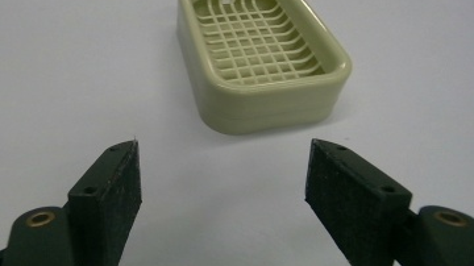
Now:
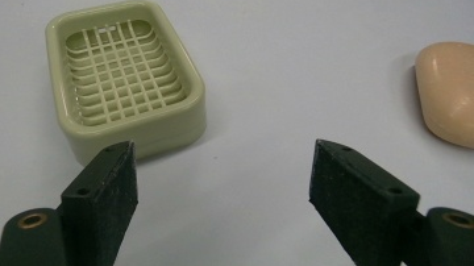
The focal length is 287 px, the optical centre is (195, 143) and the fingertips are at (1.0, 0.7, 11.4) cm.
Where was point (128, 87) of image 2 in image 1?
[258, 56]
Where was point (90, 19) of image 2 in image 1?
out of view
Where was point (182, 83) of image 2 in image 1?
[318, 58]
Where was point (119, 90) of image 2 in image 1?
[249, 58]
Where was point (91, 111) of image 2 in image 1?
[225, 73]
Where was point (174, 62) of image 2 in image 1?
[309, 36]
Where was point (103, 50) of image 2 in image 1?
[228, 19]
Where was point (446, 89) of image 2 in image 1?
out of view
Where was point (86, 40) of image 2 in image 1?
[209, 7]
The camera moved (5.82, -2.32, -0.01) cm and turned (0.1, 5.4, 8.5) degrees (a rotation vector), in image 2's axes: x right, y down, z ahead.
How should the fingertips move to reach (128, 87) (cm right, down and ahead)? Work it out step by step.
Same point in image 1: (258, 56)
Lens distortion: small
Without the rotation = (258, 56) rotated by (-0.1, -5.4, -8.5) degrees = (217, 51)
Disparity in x = 217 - 128 = 89 px
Pixels from centre = 217 - 195 = 22 px
Depth = (focal length * move right - pixels from centre * move ahead) / disparity = (287 * 5.82 - 22 * (-0.01)) / 89 = (1670.34 - (-0.22)) / 89 = 1670.56 / 89 = 18.8 cm
Right of the camera = (x - centre x) * depth / focal length = (128 - 195) * 18.8 / 287 = -4.4 cm
Down from the camera = (y - centre y) * depth / focal length = (87 - 143) * 18.8 / 287 = -3.7 cm
Offset = (right, down, depth) - fingertips = (-4.4, -3.7, 18.8) - (1.0, 0.7, 11.4) = (-5.4, -4.4, 7.4) cm
Would closing now pinch that exact spot? no
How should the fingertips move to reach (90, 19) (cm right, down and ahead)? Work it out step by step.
Same point in image 1: out of view, so can't triangulate
Depth ~ 21.3 cm
Right of the camera = (x - centre x) * depth / focal length = (90 - 195) * 21.3 / 287 = -7.8 cm
Down from the camera = (y - centre y) * depth / focal length = (19 - 143) * 21.3 / 287 = -9.2 cm
Offset = (right, down, depth) - fingertips = (-7.8, -9.2, 21.3) - (1.0, 0.7, 11.4) = (-8.8, -9.9, 9.9) cm
Would closing now pinch that exact spot? no
